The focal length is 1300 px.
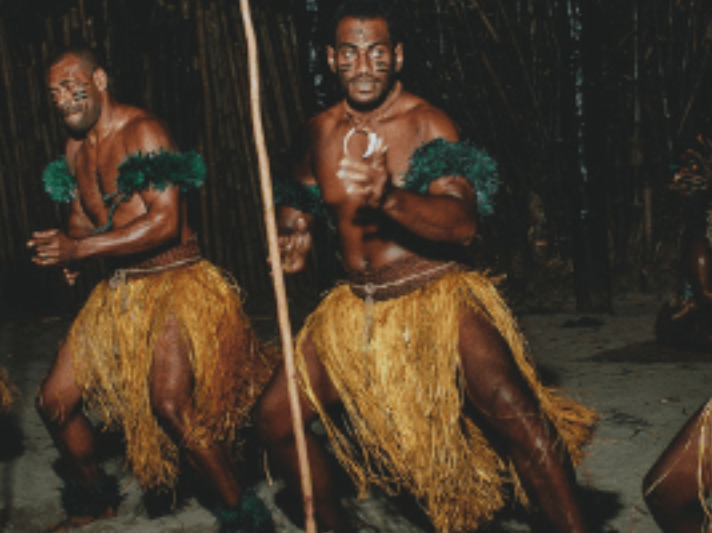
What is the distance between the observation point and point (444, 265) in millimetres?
3630

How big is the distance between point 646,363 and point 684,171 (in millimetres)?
3234

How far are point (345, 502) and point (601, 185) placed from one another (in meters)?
4.01

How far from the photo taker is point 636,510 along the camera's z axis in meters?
4.28

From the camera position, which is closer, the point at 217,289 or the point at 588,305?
the point at 217,289

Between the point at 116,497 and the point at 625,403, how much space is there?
7.29 ft

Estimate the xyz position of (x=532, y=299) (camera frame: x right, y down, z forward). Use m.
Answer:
(1.11, 0.20, 8.26)

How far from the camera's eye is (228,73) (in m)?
8.31

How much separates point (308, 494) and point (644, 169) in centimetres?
586

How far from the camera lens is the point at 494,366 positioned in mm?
3474

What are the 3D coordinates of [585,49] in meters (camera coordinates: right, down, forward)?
(1.39, -1.33, 7.83)

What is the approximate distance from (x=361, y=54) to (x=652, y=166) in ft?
16.0

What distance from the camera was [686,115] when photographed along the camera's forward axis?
8009mm

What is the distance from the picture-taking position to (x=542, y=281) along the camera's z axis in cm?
831

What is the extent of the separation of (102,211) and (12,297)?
4.91 meters

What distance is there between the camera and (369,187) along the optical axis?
3724mm

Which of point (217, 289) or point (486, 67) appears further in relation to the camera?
point (486, 67)

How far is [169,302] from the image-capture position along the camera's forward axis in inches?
165

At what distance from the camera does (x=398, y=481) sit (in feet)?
12.1

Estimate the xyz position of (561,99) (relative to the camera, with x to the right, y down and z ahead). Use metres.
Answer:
(1.25, -1.02, 7.90)
